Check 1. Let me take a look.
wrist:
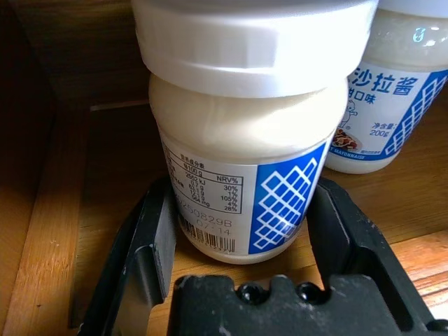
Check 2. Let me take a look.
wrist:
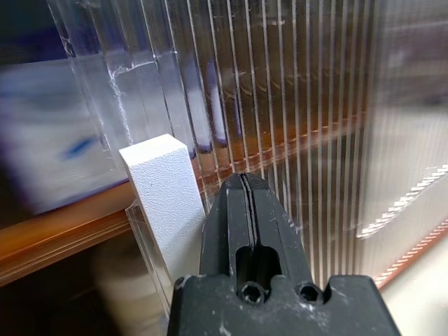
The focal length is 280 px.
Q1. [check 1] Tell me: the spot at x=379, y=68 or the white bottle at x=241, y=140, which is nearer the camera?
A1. The white bottle at x=241, y=140.

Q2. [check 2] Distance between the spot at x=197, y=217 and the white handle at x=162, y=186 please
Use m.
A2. 0.016 meters.

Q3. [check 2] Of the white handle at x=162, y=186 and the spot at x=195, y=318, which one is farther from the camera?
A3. The white handle at x=162, y=186.

